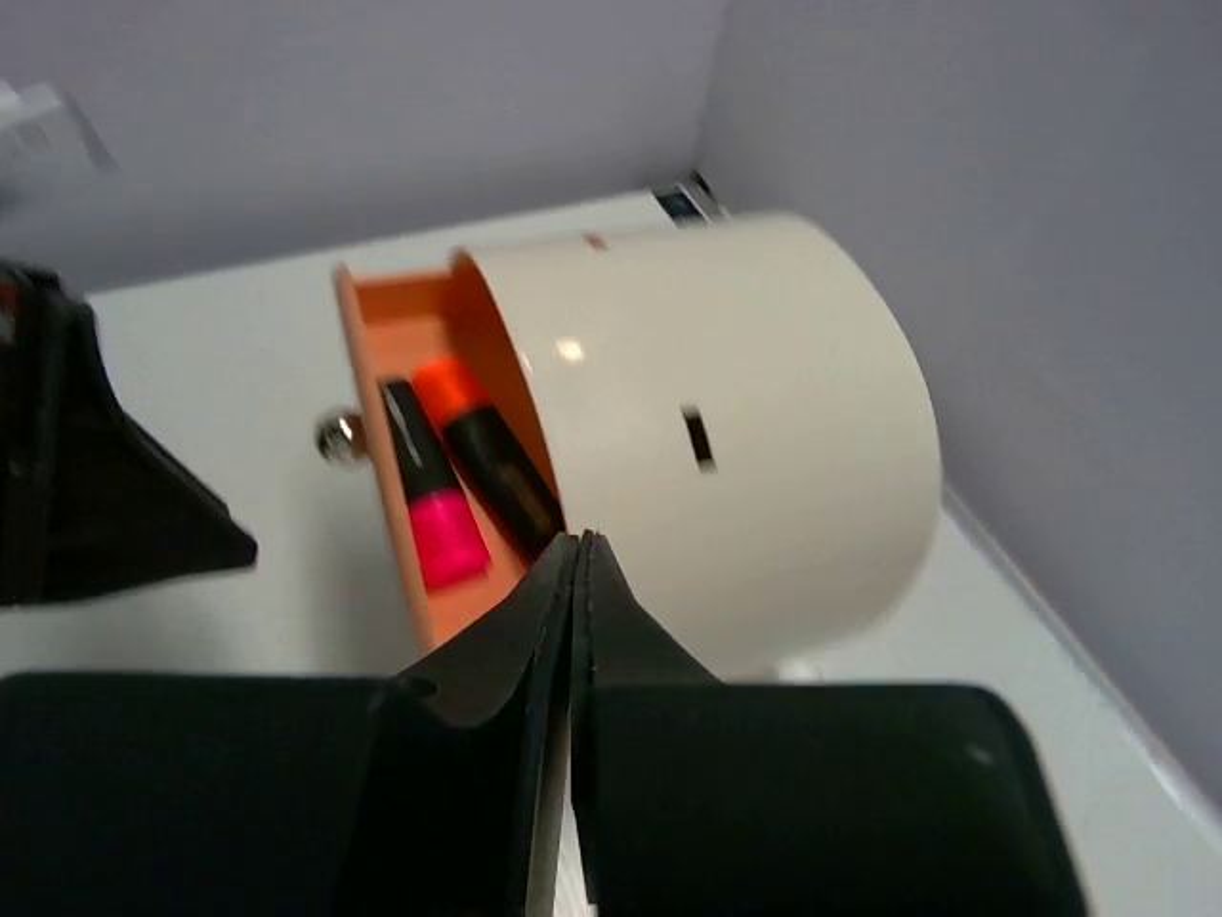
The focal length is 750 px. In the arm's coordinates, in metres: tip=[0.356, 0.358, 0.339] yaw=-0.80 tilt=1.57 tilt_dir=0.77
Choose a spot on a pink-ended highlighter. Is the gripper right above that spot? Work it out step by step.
Pink-ended highlighter: at (451, 549)
Where the gripper would land: (525, 873)
Offset right in the image ~ -0.041 m
Offset up in the image ~ 0.078 m
Image right, in the arm's axes = (cos(yaw), sin(yaw)) = (cos(-0.80), sin(-0.80)) = (0.697, -0.717)
Image up, in the arm's axes = (-sin(yaw), cos(yaw)) = (0.717, 0.697)
Move = offset right * image right + offset up * image up = -0.041 * (0.697, -0.717) + 0.078 * (0.717, 0.697) = (0.027, 0.084) m
Target = tip + move = (0.356, 0.358) + (0.027, 0.084) = (0.383, 0.442) m
Length of the move = sqrt(0.027**2 + 0.084**2) = 0.088 m
Lined up (within 0.02 m)? 0.088 >= 0.02, so no
